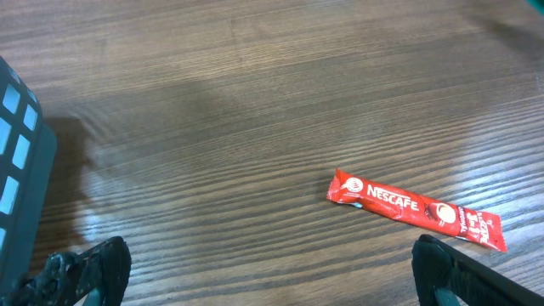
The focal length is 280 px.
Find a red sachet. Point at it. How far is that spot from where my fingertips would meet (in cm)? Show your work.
Where the fingertips would meet: at (270, 251), depth ≈ 9.5 cm
Red sachet: at (473, 225), depth ≈ 23.9 cm
Forward = object depth − fingertip depth = 23.9 − 9.5 = 14.4 cm
Right of the fingertips ≈ 17.6 cm
Down from the fingertips ≈ 2.9 cm
Straight-line distance = √(forward² + right² + down²) = √(14.4² + 17.6² + 2.9²) = 22.9 cm
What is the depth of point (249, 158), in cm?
27.2
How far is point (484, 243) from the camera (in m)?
0.233
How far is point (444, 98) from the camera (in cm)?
31.7
